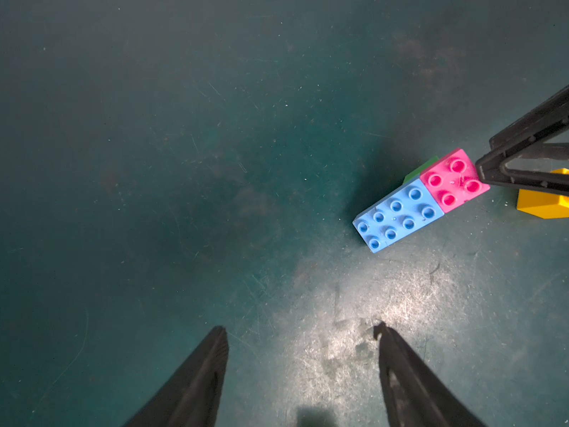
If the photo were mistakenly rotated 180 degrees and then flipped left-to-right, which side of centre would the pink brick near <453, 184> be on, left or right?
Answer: Right.
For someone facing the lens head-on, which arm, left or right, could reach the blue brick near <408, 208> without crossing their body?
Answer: Left.
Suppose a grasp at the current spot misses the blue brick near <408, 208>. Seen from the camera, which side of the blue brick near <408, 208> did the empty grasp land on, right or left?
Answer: Left.
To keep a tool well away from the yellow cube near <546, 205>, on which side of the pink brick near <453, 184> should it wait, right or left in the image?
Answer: Left.
